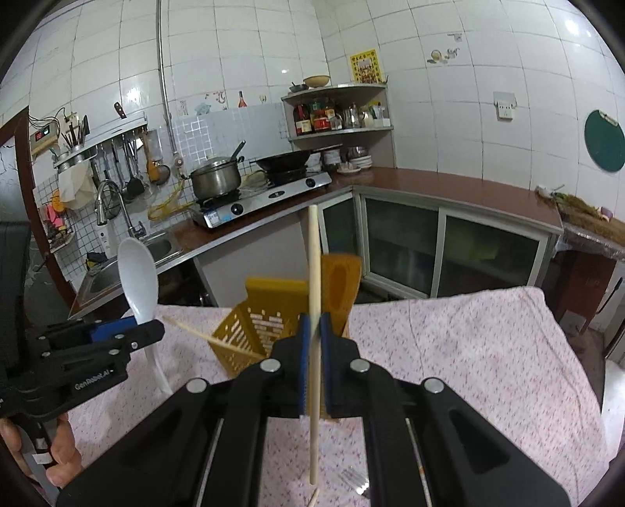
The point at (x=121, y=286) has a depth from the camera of 0.667 meters.
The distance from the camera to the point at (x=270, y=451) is 0.225 meters.
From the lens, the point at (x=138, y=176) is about 0.956 meters away.
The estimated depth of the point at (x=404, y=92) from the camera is 1.270 meters.
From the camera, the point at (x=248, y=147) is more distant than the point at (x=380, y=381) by 1.358 meters.
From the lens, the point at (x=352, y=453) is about 0.213 meters away.
